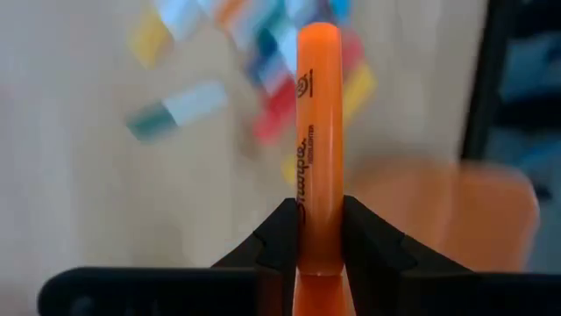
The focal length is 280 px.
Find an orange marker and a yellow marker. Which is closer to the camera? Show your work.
Orange marker: at (318, 89), depth: about 9.4 cm
Yellow marker: at (151, 39), depth: about 23.0 cm
Compare the depths: 9.4 < 23.0
Closer: orange marker
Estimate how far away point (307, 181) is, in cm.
9.2
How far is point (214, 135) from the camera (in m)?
0.26
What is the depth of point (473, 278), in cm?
3.4
